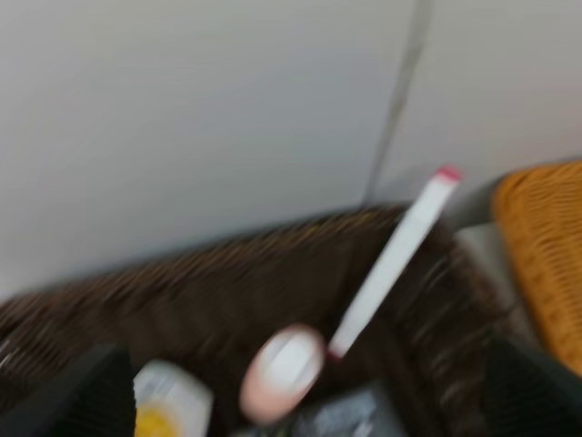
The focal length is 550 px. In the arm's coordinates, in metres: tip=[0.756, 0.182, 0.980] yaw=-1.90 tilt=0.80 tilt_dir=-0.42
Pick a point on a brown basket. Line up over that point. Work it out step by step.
Brown basket: pixel (201, 309)
Where the gripper would land: (266, 415)
Offset right in the image ≈ -0.044 m
Offset up in the image ≈ 0.066 m
Image right, in the arm's axes = (cos(yaw), sin(yaw)) = (cos(-1.90), sin(-1.90)) = (-0.323, -0.946)
Image up, in the arm's axes = (-sin(yaw), cos(yaw)) = (0.946, -0.323)
Move = offset right × image right + offset up × image up = -0.044 × (-0.323, -0.946) + 0.066 × (0.946, -0.323) = (0.077, 0.020) m
New position = tip + move = (0.756, 0.182) + (0.077, 0.020) = (0.833, 0.202) m
Length of the move = √(0.077² + 0.020²) = 0.080 m
Lined up to begin with (within 0.02 m)? 0.080 ≥ 0.02, so no
